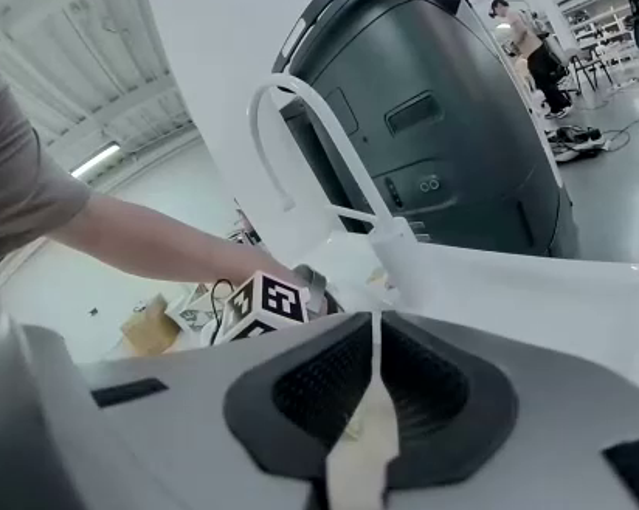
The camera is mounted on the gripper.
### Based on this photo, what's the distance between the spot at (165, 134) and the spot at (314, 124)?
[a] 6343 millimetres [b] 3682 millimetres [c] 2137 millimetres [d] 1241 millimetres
[b]

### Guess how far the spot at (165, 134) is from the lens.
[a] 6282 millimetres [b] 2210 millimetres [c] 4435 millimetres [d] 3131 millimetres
[d]

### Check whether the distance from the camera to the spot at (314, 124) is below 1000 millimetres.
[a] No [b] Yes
[b]

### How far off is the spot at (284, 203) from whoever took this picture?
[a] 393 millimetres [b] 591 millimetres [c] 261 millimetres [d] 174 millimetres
[a]

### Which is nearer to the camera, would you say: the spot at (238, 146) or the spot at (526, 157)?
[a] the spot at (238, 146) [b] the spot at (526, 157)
[b]

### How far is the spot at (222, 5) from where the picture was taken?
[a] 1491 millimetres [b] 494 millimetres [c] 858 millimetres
[b]

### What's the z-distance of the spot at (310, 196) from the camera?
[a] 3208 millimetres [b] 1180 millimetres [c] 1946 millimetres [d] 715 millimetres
[d]

